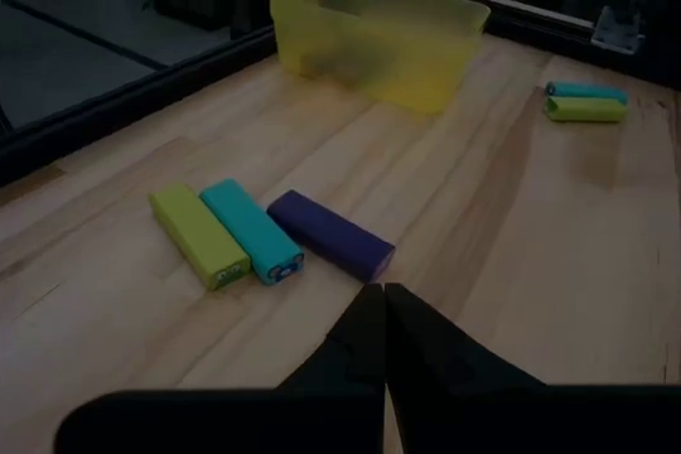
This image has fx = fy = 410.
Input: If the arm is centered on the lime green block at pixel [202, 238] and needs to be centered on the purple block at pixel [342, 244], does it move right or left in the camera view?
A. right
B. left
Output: A
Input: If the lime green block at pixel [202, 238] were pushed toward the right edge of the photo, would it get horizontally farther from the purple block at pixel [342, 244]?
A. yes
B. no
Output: B
